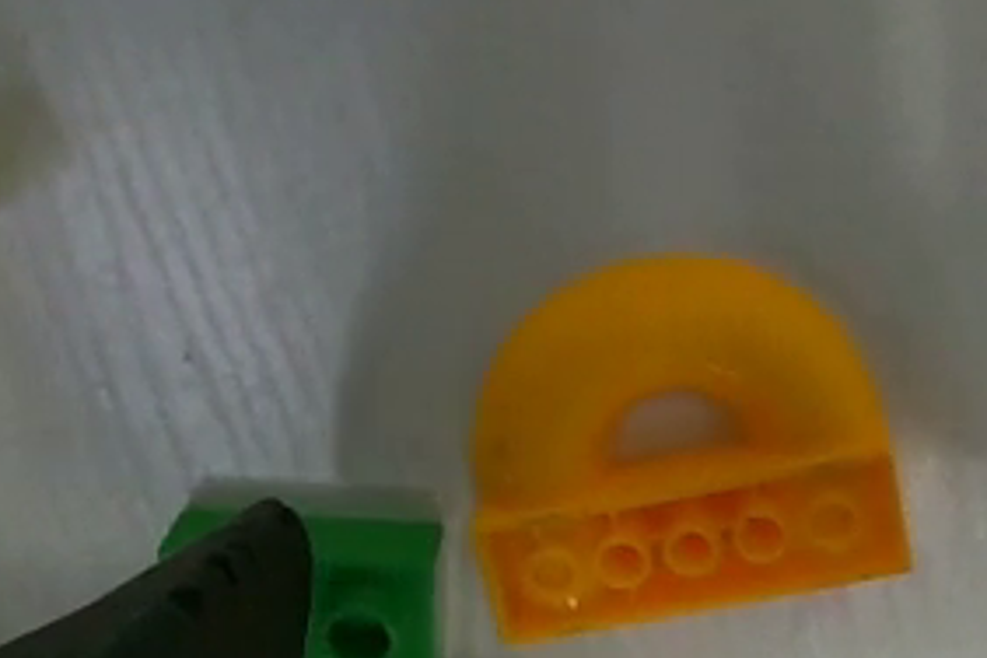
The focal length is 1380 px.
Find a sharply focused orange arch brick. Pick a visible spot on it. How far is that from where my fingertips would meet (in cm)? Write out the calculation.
Where the fingertips would meet: pixel (663, 541), depth ≈ 14.9 cm
Sharply focused orange arch brick: pixel (684, 463), depth ≈ 15.7 cm
Ahead = object depth - fingertip depth = 15.7 - 14.9 = 0.8 cm
Right of the fingertips ≈ 0.2 cm
Down from the fingertips ≈ -0.7 cm
Distance = √(ahead² + right² + down²) = √(0.8² + 0.2² + (-0.7)²) = 1.1 cm
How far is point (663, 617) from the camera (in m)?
0.157
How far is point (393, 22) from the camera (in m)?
0.142
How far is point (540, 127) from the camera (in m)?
0.147
